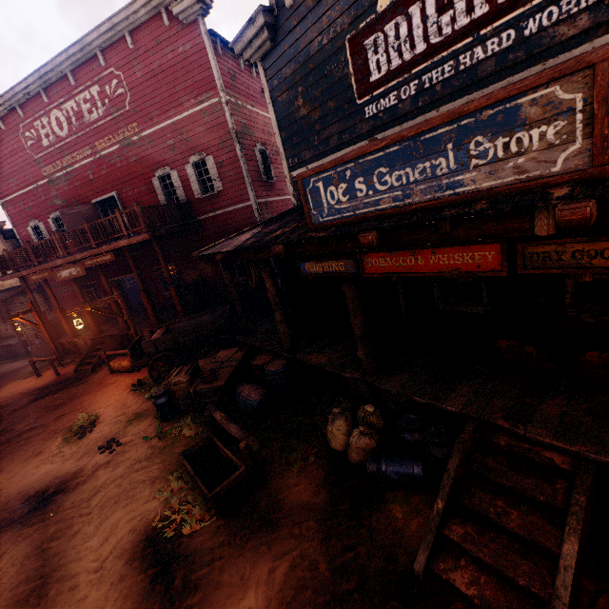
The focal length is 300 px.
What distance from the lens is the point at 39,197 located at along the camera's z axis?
1672 cm

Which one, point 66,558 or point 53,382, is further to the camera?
point 53,382

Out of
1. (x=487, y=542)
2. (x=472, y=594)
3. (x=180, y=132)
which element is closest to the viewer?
(x=472, y=594)

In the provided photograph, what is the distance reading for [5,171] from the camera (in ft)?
55.3

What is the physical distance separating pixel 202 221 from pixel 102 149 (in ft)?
19.5

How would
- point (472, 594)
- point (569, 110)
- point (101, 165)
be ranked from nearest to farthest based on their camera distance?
point (569, 110) < point (472, 594) < point (101, 165)

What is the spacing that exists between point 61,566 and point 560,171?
8.17 m

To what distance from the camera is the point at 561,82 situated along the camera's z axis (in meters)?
2.36

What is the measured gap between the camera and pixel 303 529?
430 centimetres

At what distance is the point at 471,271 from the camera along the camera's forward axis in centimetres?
342

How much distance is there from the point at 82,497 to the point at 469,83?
9.89 metres

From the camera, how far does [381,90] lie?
533 cm

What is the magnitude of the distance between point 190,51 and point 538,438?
1551 cm

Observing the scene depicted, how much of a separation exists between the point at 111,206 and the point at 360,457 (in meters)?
19.3

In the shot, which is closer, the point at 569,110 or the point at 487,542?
the point at 569,110

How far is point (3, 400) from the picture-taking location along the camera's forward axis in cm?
1259

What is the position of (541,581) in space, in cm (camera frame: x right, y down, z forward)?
(225, 263, 289)

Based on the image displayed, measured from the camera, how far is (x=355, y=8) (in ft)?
16.8

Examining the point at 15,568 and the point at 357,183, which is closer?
the point at 357,183

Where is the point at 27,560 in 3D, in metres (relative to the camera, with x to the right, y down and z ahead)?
(-4.54, 4.20, 4.99)

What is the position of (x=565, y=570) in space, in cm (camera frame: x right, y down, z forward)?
(236, 240, 275)

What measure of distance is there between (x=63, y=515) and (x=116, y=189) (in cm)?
1411

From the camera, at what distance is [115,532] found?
5.07 meters
